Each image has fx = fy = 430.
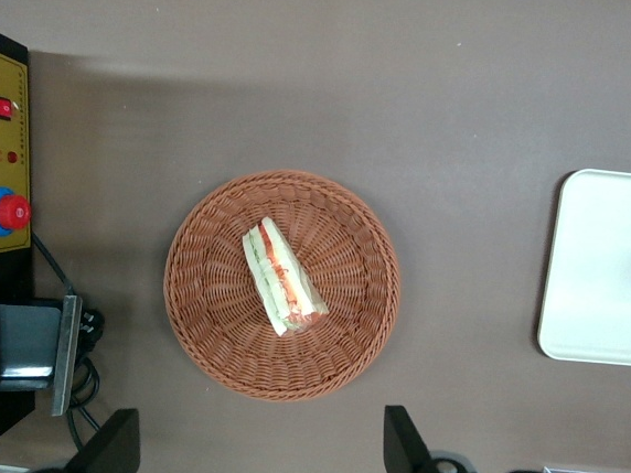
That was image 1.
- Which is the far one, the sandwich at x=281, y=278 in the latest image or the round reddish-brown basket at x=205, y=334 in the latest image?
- The round reddish-brown basket.
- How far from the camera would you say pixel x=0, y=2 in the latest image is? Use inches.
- Roughly 21.7 inches.
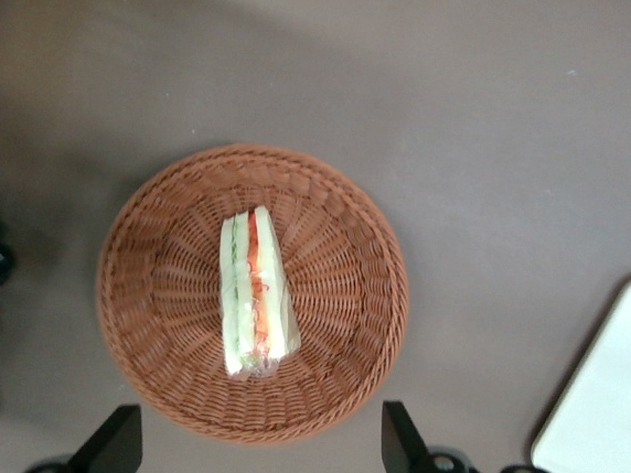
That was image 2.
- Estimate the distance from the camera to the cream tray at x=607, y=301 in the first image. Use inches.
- Roughly 23.0 inches.
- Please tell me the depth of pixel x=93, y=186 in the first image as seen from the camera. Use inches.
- Roughly 22.6 inches.
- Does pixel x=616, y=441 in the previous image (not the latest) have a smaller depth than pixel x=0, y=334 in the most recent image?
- Nope.
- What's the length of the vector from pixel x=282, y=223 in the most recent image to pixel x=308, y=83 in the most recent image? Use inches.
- Roughly 5.5 inches.
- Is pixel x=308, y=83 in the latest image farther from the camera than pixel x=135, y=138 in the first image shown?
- Nope.
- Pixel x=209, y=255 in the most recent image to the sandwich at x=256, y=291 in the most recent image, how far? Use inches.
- Roughly 3.8 inches.
